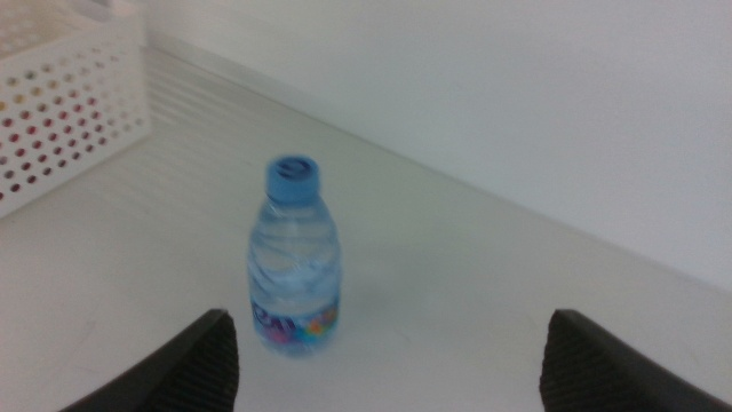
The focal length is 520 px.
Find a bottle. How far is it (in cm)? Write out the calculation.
Location: (293, 261)
Edge pixels: (248, 258), (340, 253)
Size in pixels = sqrt((340 - 248)^2 + (258 - 253)^2) = 92 px
Physical size: about 6.1 cm
Distance = focal length * physical size / size in pixels = 520 * 6.1 / 92 = 34.5 cm
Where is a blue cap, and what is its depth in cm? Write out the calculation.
Location: (293, 177)
Edge pixels: (267, 179), (318, 179)
Size in pixels = 318 - 267 = 51 px
Physical size: about 2.9 cm
Distance = focal length * physical size / size in pixels = 520 * 2.9 / 51 = 29.6 cm
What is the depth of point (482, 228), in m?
0.51
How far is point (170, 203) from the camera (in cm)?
51.8
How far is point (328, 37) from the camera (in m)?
0.56
